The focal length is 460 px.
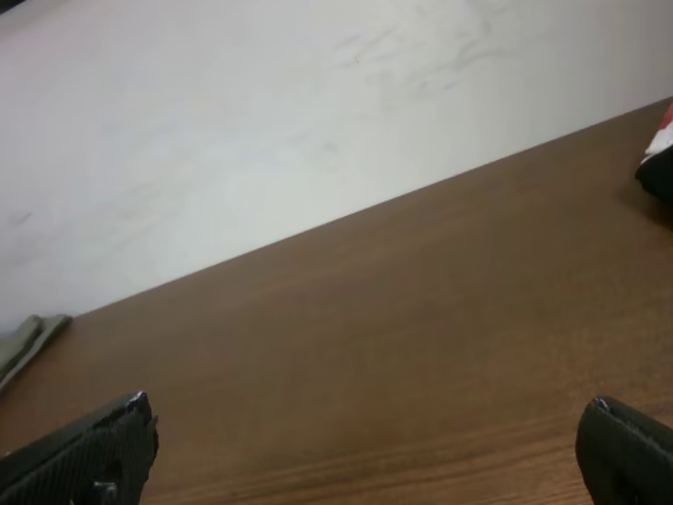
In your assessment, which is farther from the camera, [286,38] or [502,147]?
[502,147]

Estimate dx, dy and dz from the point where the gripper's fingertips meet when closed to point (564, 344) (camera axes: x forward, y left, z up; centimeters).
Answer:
(20.6, -15.0, -2.9)

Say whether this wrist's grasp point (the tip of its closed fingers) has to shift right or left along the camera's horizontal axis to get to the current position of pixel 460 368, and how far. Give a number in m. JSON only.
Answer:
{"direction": "right", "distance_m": 0.084}

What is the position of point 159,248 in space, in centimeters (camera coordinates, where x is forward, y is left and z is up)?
(69.6, 26.3, 0.5)

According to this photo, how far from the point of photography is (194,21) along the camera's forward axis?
0.541 metres

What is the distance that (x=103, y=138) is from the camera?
2.034ft

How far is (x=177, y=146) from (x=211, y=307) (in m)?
0.219

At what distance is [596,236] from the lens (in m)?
0.378

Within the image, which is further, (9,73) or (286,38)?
(9,73)

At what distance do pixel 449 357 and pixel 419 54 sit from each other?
372mm

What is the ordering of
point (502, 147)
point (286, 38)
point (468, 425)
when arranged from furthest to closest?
point (502, 147), point (286, 38), point (468, 425)

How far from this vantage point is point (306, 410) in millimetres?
358

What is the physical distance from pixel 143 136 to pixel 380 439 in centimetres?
50.4

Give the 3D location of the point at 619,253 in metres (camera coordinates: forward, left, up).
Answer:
(0.350, -0.228, -0.001)

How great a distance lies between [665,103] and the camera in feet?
1.731

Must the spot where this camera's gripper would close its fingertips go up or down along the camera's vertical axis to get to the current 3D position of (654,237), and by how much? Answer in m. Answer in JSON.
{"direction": "up", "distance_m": 0.046}

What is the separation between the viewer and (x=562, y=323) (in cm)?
31.7

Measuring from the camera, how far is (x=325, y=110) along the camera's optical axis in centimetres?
57.7

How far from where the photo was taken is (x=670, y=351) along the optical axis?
0.261 meters

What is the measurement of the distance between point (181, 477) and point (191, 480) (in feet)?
0.040

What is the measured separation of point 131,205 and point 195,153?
13.1 cm

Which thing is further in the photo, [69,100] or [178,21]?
[69,100]

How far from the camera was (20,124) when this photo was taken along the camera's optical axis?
2.034 ft

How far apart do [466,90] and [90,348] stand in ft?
1.975

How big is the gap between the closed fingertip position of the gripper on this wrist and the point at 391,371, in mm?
268

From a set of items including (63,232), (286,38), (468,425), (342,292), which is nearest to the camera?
(468,425)

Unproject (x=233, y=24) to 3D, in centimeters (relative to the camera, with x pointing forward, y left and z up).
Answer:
(53.8, 11.9, 26.7)
